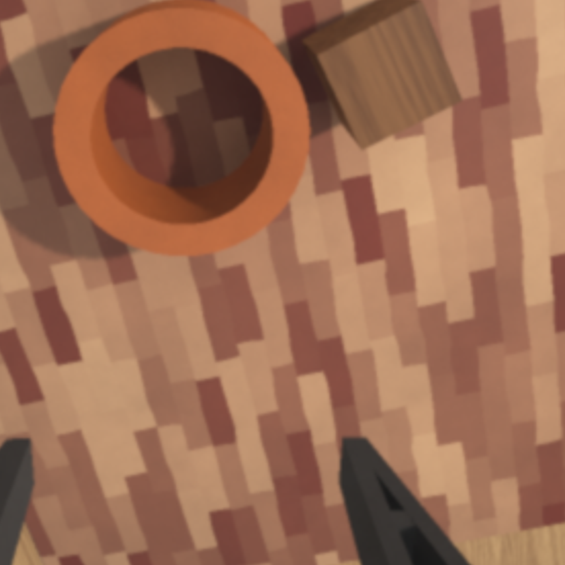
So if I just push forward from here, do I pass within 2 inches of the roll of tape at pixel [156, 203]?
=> Yes.
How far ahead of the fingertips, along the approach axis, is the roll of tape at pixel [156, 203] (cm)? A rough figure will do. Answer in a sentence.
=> Moving straight along its axis, the tool tip reaches the level of the roll of tape at pixel [156, 203] after 21 centimeters.
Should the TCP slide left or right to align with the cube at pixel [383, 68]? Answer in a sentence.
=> Horizontally, the cube at pixel [383, 68] is offset from the gripper to the right.
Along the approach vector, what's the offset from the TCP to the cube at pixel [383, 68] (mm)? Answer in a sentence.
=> The along-axis distance from the fingertips to the cube at pixel [383, 68] works out to 186 millimeters.
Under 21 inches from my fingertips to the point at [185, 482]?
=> Yes.
